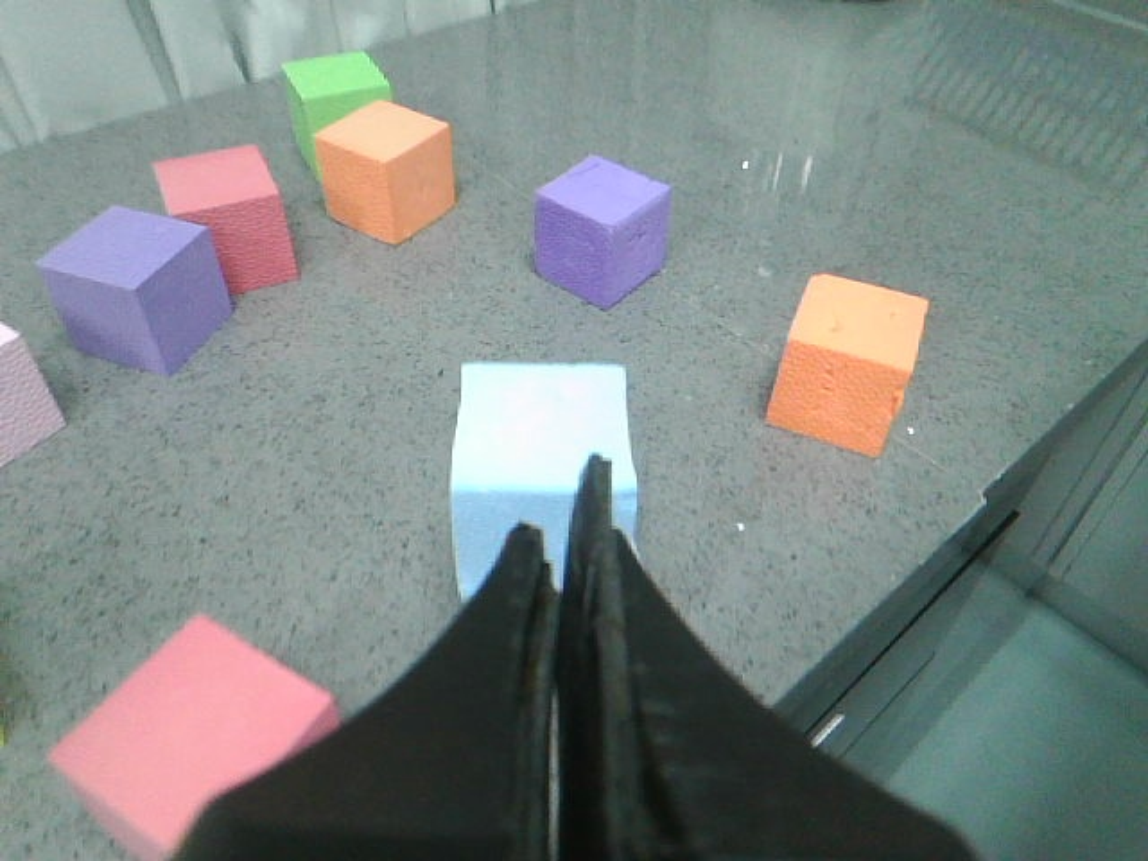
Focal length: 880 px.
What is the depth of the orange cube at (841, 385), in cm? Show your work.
Real size ≈ 8.2 cm
Edge pixels: (826, 440), (870, 286)
Size in the image = sqrt((870 - 826)^2 + (440 - 286)^2) = 160 px
Distance from the camera = focal length * real size / size in the image = 880 * 8.2 / 160 = 45.1 cm
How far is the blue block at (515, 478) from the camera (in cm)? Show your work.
Real size ≈ 6.0 cm
Edge pixels: (450, 482), (633, 473)
Size in the image = sqrt((633 - 450)^2 + (482 - 473)^2) = 183 px
Distance from the camera = focal length * real size / size in the image = 880 * 6.0 / 183 = 28.9 cm
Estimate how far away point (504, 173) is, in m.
0.647
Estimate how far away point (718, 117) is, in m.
0.723
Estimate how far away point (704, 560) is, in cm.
40.0
